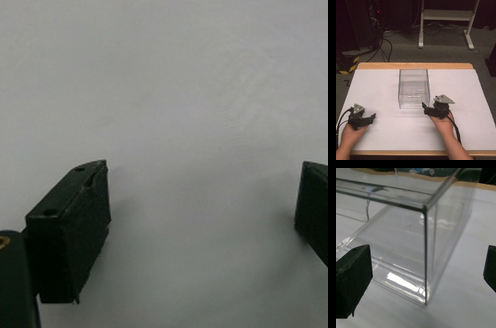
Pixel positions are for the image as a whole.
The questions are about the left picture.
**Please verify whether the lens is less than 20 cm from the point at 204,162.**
Yes.

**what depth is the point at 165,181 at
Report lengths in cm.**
12.1 cm.

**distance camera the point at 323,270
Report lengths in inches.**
3.9 in.

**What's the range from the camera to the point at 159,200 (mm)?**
118 mm.

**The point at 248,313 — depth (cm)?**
9.6 cm.

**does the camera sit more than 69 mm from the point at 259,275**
Yes.

